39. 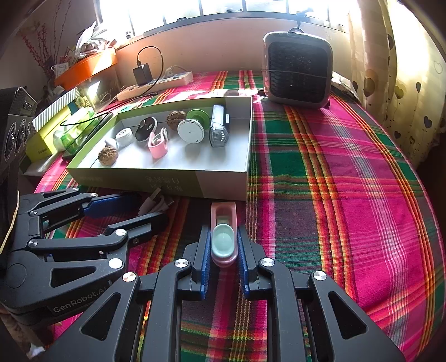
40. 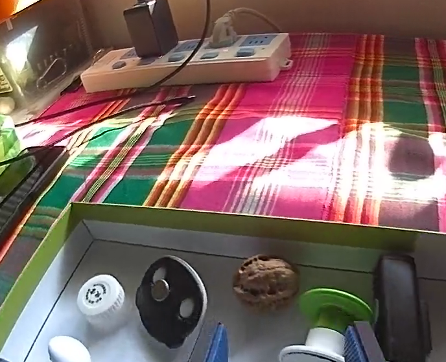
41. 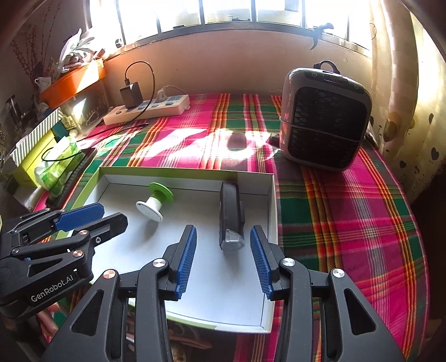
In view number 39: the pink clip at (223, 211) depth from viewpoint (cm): 12.1
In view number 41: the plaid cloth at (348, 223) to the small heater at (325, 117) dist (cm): 12.7
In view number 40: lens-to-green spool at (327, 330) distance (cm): 14.7
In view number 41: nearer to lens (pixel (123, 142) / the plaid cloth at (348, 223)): plaid cloth at (348, 223)
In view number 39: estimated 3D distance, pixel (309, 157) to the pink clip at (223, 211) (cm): 11.9
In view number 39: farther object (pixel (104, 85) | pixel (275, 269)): pixel (104, 85)
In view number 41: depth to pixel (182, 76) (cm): 42.9
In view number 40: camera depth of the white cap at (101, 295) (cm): 19.8
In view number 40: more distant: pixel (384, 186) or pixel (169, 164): pixel (169, 164)
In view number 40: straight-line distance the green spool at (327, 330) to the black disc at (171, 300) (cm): 7.8
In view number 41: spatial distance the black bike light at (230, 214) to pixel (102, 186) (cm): 19.9
